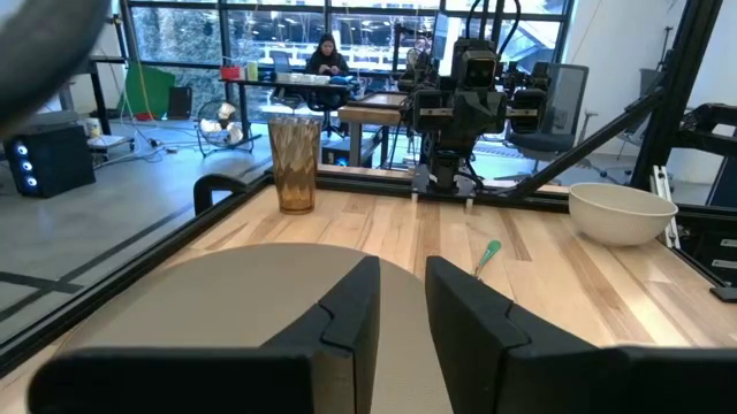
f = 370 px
The point at column 105, row 198 vs the point at column 656, row 306: how much deeper into the scene is the first in feet? Roughly is fine. Reply in plain English.
The additional distance from the camera to the point at column 105, row 198, beyond the point at column 656, row 306, is 8 feet.
The point at column 76, row 152 — depth in feet? Roughly is fine. Reply in plain English.
The camera sees the point at column 76, row 152 at a depth of 10 feet.
Out of the point at column 493, row 83 and the point at column 395, row 115, which is closer in? Reply in plain English.
Weighing the point at column 493, row 83 against the point at column 395, row 115 for camera distance, the nearer is the point at column 493, row 83.
quick q: the point at column 625, row 122 farther from cam than the point at column 272, row 107? Yes or no?
No
Work out how far the point at column 656, row 306 is from the point at column 105, row 198. I need it in feet. Roughly is fine. Reply in plain English.
The actual distance between the point at column 656, row 306 and the point at column 105, row 198 is close to 11 feet.
What's the length of the vector from the point at column 272, row 107 to the point at column 395, row 115 in feet? Roughly is fine. Reply in plain English.
The distance from the point at column 272, row 107 to the point at column 395, row 115 is 10 feet.
